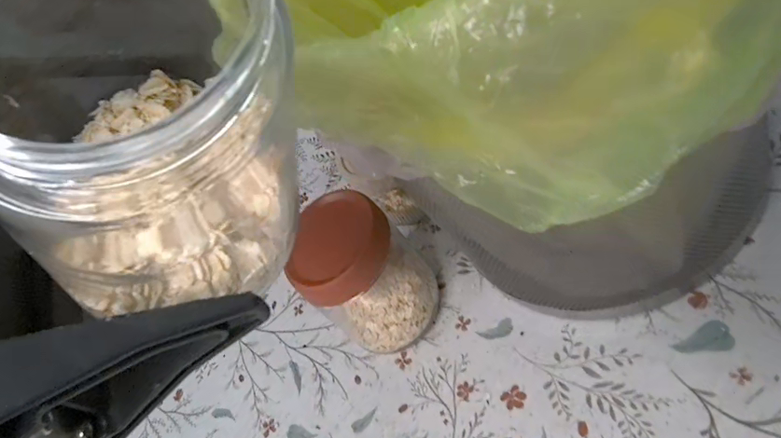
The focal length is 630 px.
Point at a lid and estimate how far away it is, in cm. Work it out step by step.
Location: (342, 235)
Opposite edges: (324, 307), (357, 192)
Size in pixels = sqrt((357 - 324)**2 + (307 - 192)**2) = 120 px
True size ~ 8.1 cm
Depth = focal length * true size / size in pixels = 630 * 8.1 / 120 = 42.5 cm
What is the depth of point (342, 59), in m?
0.249
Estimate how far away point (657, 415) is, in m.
0.377
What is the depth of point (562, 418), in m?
0.408
